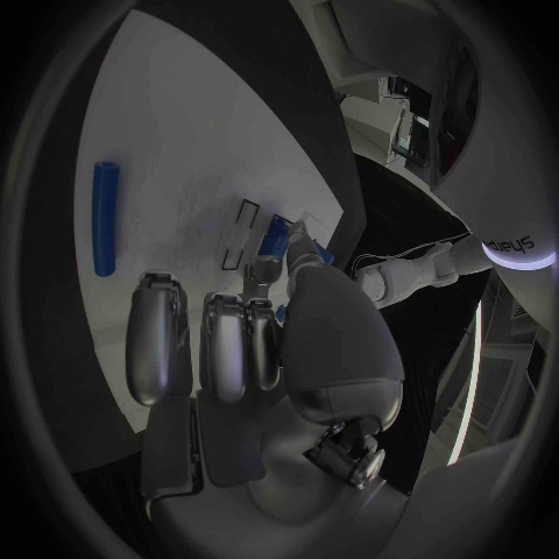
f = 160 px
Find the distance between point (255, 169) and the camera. 12.7 cm
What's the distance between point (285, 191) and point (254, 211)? 5.5 cm
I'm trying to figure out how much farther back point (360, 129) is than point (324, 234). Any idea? 70.4 cm
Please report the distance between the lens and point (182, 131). 7.1 cm
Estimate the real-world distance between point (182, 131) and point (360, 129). 156.4 cm
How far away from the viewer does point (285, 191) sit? 16.9 cm
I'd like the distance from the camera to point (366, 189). 117.5 cm
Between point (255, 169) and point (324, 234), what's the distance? 21.5 cm
